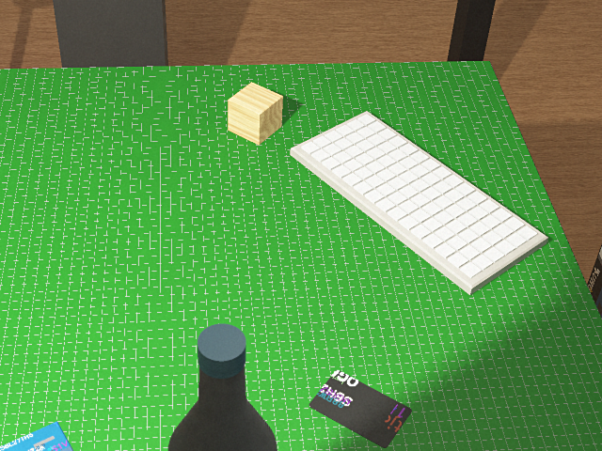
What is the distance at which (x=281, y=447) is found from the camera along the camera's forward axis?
901mm

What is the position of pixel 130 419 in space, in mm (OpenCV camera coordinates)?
(-160, 182, 915)

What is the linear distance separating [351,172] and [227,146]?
16.4 centimetres

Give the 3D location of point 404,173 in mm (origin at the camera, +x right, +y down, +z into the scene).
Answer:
(125, -63, 1173)

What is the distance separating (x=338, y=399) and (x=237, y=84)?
53.6cm

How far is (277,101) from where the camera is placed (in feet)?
3.998

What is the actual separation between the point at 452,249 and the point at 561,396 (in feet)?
0.674

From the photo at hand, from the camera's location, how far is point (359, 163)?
1.188 m

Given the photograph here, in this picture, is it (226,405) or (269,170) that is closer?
(226,405)

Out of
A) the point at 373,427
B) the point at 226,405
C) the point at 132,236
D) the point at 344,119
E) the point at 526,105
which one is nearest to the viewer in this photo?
the point at 226,405

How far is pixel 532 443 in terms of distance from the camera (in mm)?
918

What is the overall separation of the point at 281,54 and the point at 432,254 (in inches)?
74.00

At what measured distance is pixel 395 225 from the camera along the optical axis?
43.69 inches

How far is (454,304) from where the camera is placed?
1.043 metres

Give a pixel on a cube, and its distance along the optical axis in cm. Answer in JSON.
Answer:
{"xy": [255, 113], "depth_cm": 119.6}

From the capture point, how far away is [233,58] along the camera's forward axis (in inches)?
111.89

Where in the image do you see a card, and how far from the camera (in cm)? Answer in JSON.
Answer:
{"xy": [360, 409], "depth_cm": 93.6}

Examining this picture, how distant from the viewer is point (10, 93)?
1280mm

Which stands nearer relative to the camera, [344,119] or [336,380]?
[336,380]
